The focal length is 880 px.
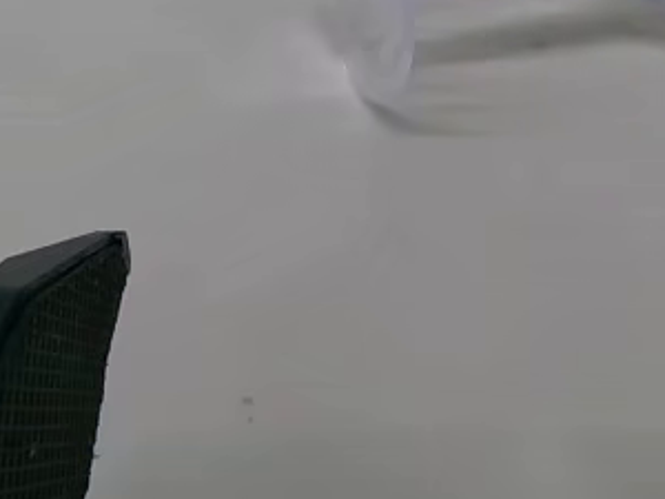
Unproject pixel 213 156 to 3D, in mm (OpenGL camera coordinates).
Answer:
(-31, 24, -224)

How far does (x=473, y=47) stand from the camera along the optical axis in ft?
0.85

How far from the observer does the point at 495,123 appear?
23.7cm

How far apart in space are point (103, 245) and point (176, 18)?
0.19 metres

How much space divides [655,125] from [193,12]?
5.70 inches

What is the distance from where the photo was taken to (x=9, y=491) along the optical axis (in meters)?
0.07

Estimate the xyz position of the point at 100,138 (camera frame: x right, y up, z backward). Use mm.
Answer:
(-61, 29, -228)

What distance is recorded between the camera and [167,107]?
0.784ft

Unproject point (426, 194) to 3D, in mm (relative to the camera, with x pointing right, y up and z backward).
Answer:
(23, 14, -216)

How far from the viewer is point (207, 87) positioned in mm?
246

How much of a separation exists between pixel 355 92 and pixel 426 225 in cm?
5.6

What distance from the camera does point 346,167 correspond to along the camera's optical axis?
0.22 meters

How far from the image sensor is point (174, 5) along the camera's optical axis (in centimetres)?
27.8

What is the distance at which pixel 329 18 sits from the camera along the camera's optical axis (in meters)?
0.27

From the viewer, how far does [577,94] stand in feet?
0.80

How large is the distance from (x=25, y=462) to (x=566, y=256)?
0.15 metres

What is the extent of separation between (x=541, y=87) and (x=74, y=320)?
19.0cm
